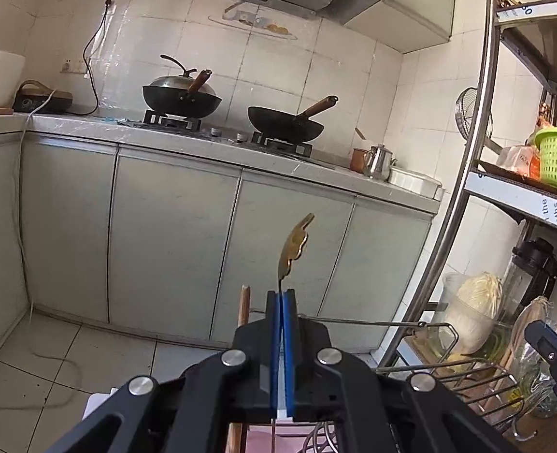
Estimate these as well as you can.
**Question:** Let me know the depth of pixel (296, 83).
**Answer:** Approx. 1356 millimeters

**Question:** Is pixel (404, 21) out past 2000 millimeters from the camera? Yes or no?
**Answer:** No

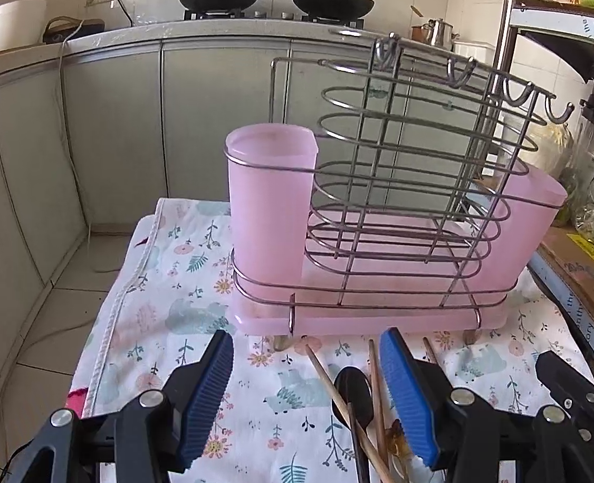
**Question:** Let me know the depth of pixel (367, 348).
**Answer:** Approx. 270 millimeters

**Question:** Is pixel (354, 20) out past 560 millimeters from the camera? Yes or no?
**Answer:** Yes

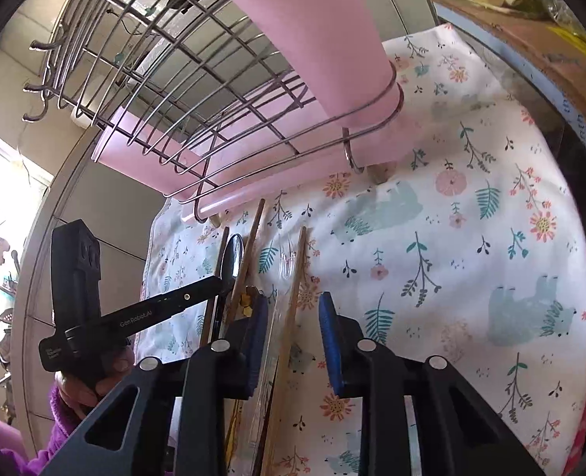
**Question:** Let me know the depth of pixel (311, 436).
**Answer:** Approx. 121 millimeters

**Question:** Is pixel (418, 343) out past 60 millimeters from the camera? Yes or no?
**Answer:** Yes

